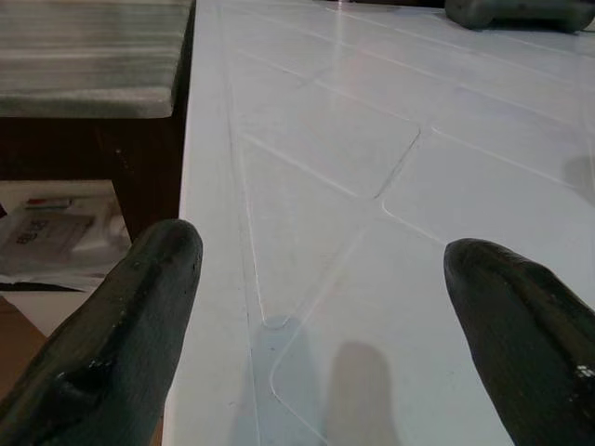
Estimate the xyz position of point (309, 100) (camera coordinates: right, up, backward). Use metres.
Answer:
(0.006, 0.092, -0.286)

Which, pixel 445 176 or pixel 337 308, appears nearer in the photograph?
pixel 337 308

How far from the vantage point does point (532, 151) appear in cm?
25.9

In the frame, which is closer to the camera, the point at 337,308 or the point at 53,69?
the point at 337,308

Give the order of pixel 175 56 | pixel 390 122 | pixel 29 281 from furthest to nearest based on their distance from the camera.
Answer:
pixel 29 281, pixel 175 56, pixel 390 122

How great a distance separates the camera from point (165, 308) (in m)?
0.074

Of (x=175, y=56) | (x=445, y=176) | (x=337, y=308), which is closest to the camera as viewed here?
(x=337, y=308)

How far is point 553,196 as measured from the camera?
0.220 metres

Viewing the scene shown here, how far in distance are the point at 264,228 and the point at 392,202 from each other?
71mm

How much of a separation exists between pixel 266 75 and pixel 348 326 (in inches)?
9.56

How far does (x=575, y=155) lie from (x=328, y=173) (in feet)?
0.596

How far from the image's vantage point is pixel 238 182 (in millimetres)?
203

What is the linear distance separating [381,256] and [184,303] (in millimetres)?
104

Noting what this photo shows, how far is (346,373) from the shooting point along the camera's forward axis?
0.128 m

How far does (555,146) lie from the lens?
26.9 centimetres

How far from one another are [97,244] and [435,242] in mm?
768

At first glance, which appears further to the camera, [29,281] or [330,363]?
[29,281]

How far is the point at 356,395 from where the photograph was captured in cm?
12.2

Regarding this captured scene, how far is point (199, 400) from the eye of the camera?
0.382ft

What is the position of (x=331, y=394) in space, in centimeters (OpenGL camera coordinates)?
(1.0, -5.6, -12.2)

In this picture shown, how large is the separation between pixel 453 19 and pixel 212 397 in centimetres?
57.3

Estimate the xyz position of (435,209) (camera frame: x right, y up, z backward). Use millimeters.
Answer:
(71, 6, -200)

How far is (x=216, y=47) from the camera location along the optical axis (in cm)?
35.8
